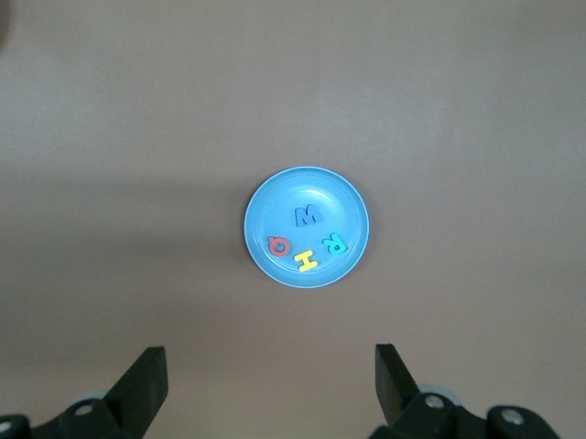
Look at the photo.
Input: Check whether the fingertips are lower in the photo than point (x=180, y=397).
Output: no
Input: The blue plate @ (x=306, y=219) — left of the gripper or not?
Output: no
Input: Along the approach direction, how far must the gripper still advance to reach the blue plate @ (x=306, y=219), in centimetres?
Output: 41.5
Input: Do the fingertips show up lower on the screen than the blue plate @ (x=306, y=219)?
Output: yes
